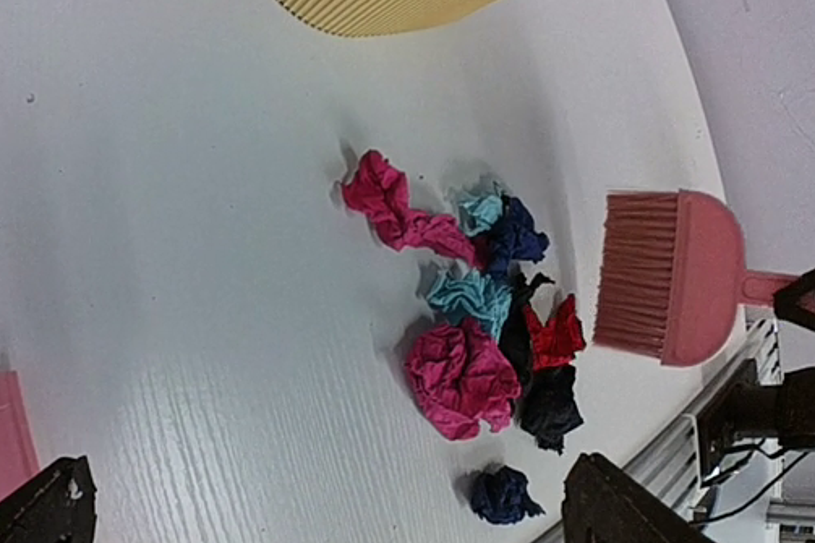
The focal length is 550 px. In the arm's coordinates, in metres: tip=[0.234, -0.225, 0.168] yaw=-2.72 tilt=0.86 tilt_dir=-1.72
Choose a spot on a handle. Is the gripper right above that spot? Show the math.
Handle: at (760, 287)
Going straight down, the gripper lands at: (135, 409)
Error right in the image ~ 0.311 m
Error up in the image ~ 0.051 m
Image right, in the arm's axes = (cos(yaw), sin(yaw)) = (cos(-2.72), sin(-2.72)) = (-0.912, -0.409)
Image up, in the arm's axes = (-sin(yaw), cos(yaw)) = (0.409, -0.912)
Move = error right * image right + error up * image up = 0.311 * (-0.912, -0.409) + 0.051 * (0.409, -0.912) = (-0.263, -0.174) m
New position = tip + move = (0.234, -0.225) + (-0.263, -0.174) = (-0.029, -0.399) m
Length of the move = sqrt((-0.263)**2 + (-0.174)**2) = 0.315 m
Lined up (within 0.02 m)? 0.315 >= 0.02, so no
